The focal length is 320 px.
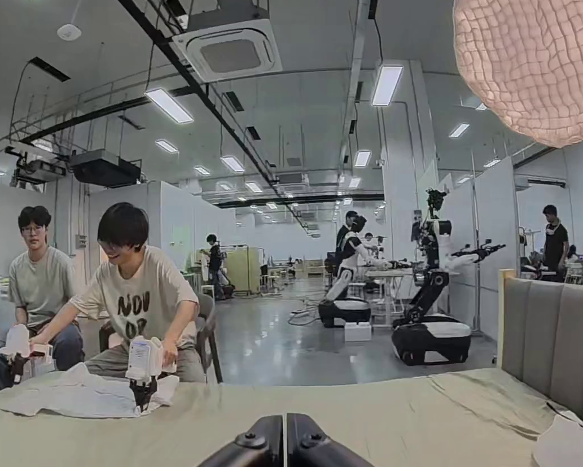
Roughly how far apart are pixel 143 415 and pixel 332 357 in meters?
2.343

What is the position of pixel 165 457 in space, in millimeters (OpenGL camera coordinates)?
(-301, -511, -584)

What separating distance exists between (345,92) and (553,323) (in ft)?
23.653

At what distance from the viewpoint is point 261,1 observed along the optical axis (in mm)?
4454

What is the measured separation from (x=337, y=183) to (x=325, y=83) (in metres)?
2.505

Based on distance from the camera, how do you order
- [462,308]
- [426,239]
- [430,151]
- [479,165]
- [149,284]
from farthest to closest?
[479,165]
[430,151]
[462,308]
[426,239]
[149,284]

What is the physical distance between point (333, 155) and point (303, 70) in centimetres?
256.9

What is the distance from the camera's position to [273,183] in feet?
26.698

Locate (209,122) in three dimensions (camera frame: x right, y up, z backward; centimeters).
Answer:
(-191.8, 267.6, -724.8)

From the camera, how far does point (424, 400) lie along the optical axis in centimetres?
84.8

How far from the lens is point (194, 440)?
676 mm

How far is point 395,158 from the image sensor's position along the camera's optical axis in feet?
20.124

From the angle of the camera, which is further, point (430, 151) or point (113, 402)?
point (430, 151)

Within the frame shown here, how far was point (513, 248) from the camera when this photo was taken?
234.3 cm

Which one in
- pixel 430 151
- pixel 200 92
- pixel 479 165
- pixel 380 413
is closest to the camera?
pixel 380 413

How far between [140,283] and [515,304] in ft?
4.897

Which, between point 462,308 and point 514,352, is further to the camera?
point 462,308

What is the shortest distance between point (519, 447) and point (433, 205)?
2.469 m

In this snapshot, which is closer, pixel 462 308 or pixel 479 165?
pixel 462 308

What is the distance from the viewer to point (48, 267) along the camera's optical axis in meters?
1.580

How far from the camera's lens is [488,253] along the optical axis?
2.372 metres

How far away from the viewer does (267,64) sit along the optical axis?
3.550 m

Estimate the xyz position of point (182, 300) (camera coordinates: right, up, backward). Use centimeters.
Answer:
(-45.5, -26.8, -125.8)
